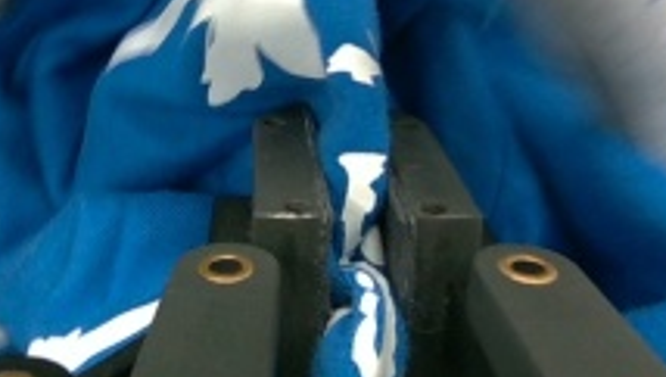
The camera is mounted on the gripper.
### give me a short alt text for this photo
a robot gripper's dark jaws pinching a fold of patterned fabric.

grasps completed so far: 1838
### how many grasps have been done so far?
1838 grasps

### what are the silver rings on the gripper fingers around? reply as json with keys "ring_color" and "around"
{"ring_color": "brass or gold, not silver", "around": "holes in the dark gripper parts"}

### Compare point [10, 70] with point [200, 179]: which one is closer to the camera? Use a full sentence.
Between point [10, 70] and point [200, 179], the one that comes first in depth is point [200, 179].

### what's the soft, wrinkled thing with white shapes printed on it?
a piece of blue cloth

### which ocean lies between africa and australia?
the indian ocean lies between africa and australia.

